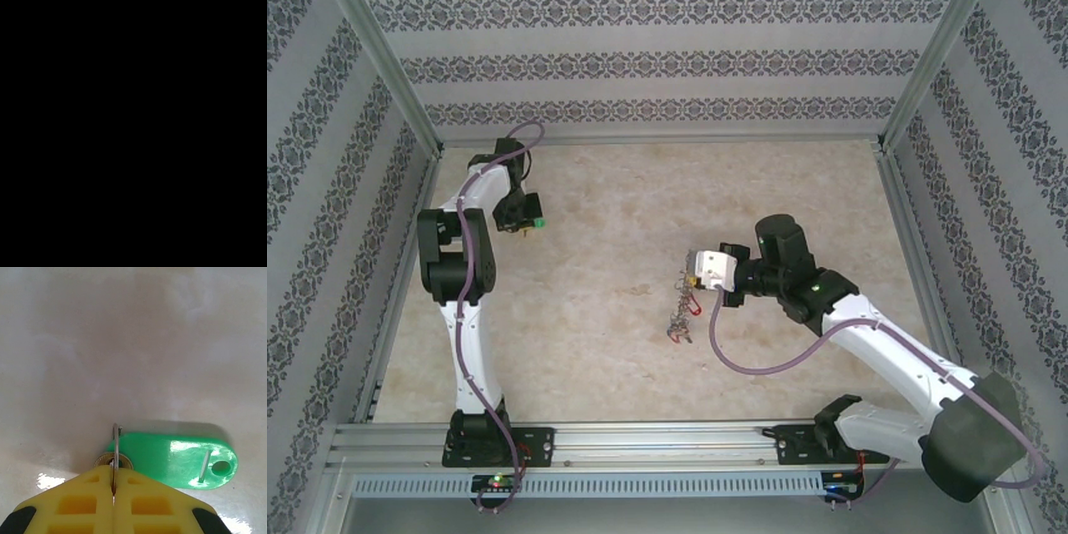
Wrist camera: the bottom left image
Prompt: For the fingers to point straight at the green-tagged key at (177, 458), how much horizontal and vertical travel is needed?
a) right 2.3 centimetres, up 0.9 centimetres b) left 2.3 centimetres, up 0.9 centimetres
Response: a) right 2.3 centimetres, up 0.9 centimetres

Prompt: I want to know how far the green-tagged key at (177, 458) is from the camera.
a) 2.6 centimetres b) 1.4 centimetres c) 9.2 centimetres d) 4.9 centimetres
Response: c) 9.2 centimetres

